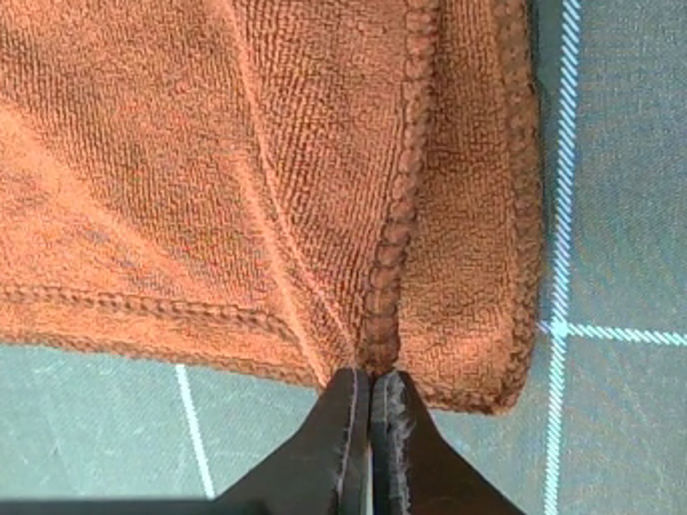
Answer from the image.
Depth estimate for the spot at pixel (x=295, y=151), please. A rough figure will do. Reply in plain English. -> Depth: 149 millimeters.
Find the distance between the spot at pixel (x=19, y=469) and the camera. A rough figure will do. Reply in plain English. -> About 274 millimeters from the camera.
How far is the spot at pixel (x=443, y=511) from the spot at pixel (x=259, y=195)? A rough figure will do. Reply in plain English. -> Looks like 107 millimeters.
How far is it from the spot at pixel (x=669, y=455) over to the spot at pixel (x=19, y=469)? A rough figure will do. Reply in plain English. -> Close to 213 millimeters.
